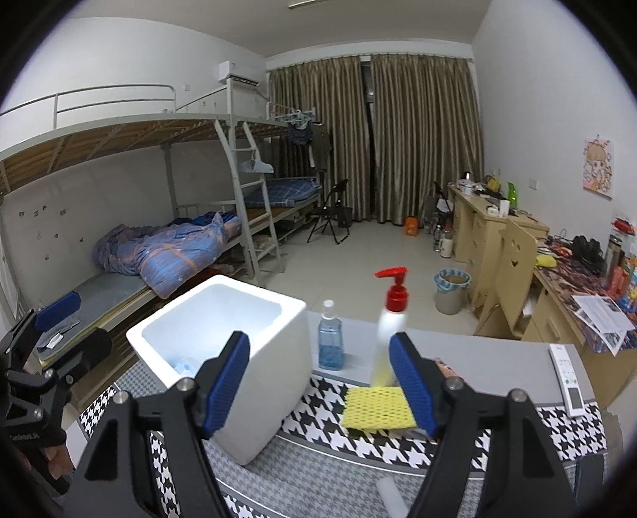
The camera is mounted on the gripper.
what is distance between the spot at x=180, y=277 and the spot at x=200, y=328
[a] 1.7 feet
[b] 3.7 feet
[c] 8.0 feet
[b]
what is distance between the spot at x=196, y=111 and the spot at x=524, y=214
[a] 11.6 feet
[b] 17.5 feet
[a]
what is distance between the spot at x=272, y=189 and the spot at x=427, y=271
[a] 11.2 feet
[b] 15.8 feet
[c] 8.0 feet
[c]
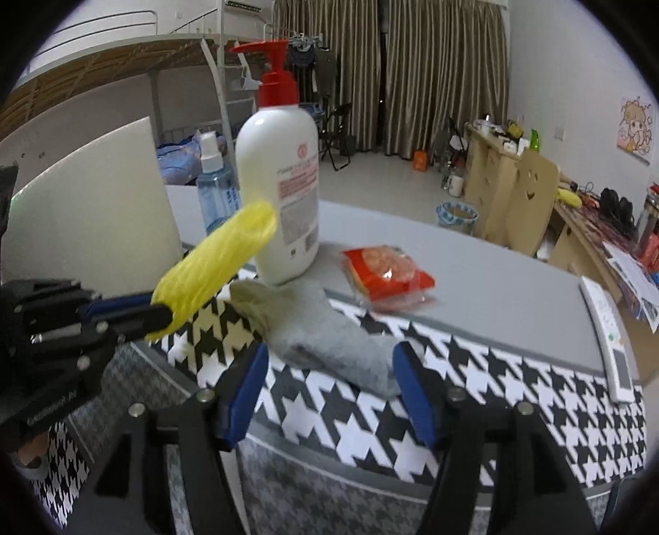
what is distance between the spot at x=216, y=203 and the spot at x=237, y=426
[a] 0.3 feet
[b] 1.6 feet
[c] 0.7 feet
[c]
what is distance between the spot at x=477, y=163 and the spot at x=395, y=463
[a] 7.9 feet
[b] 1.7 feet
[c] 0.8 feet
[d] 3.6 feet
[a]
what is distance between the spot at x=206, y=144 and the spot at x=194, y=166
[a] 6.6 feet
[b] 4.5 feet
[c] 9.5 feet
[b]
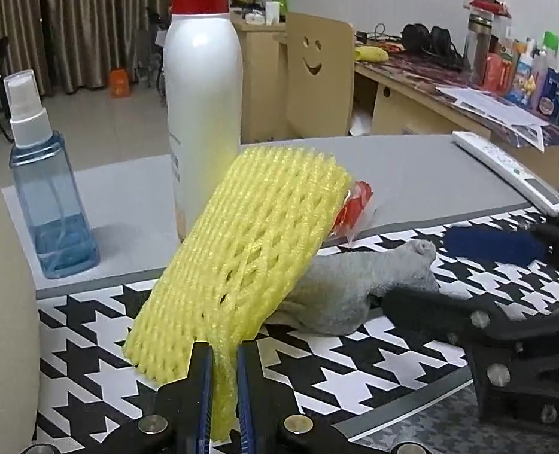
what is distance between the spot at x=214, y=375 and the spot at x=40, y=179
[a] 0.5 feet
[b] 0.3 feet
[c] 0.2 feet
[a]
what is distance between the spot at x=376, y=40 and the spot at x=87, y=352
[a] 13.2 feet
[b] 4.5 feet
[c] 7.7 feet
[b]
what is distance between the spot at x=364, y=64 and the spot at x=512, y=391
[a] 1.7 feet
[b] 3.0 feet
[b]
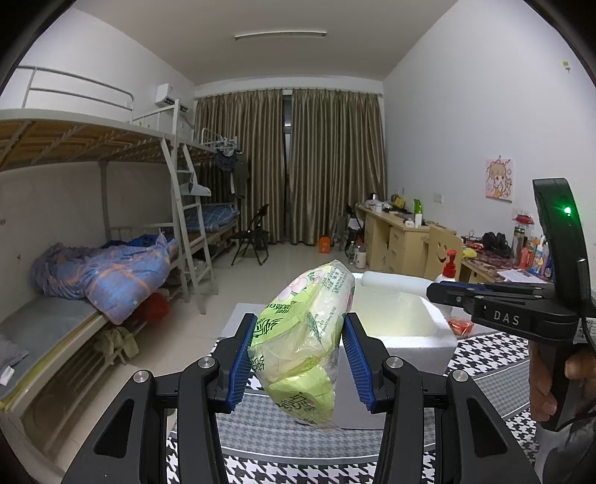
what is distance between the spot at x=186, y=120 and the spot at x=370, y=264
[a] 58.1 feet
[b] 126.3 feet
[c] 26.8 feet
[d] 12.3 feet
[d]
what is distance between the spot at x=224, y=377 and the spot at x=253, y=296
[a] 20.2 feet
[b] 10.0 feet
[c] 14.2 feet
[d] 7.1 feet
[d]
what is distance between the spot at x=352, y=140 and the spot at x=471, y=192
[a] 2.5 feet
[b] 8.0 feet
[c] 4.4 feet
[b]
